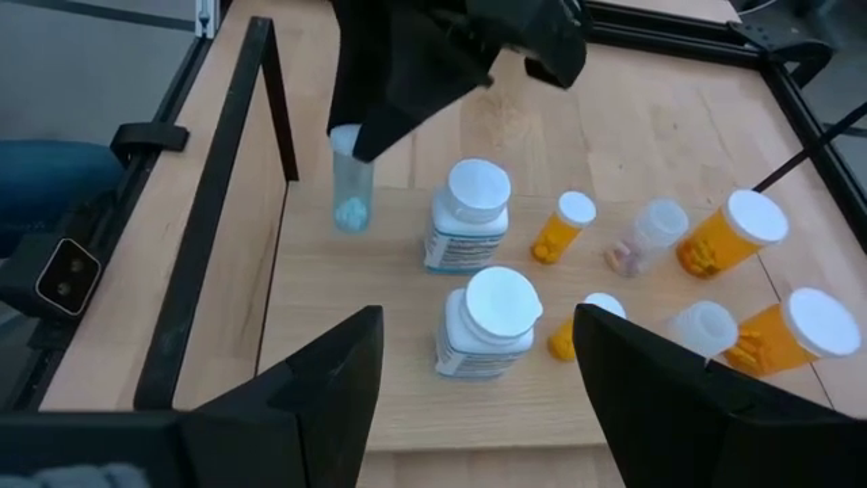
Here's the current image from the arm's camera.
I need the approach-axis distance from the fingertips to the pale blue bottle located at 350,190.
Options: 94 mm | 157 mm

157 mm

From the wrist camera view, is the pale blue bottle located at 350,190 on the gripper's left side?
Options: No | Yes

Yes

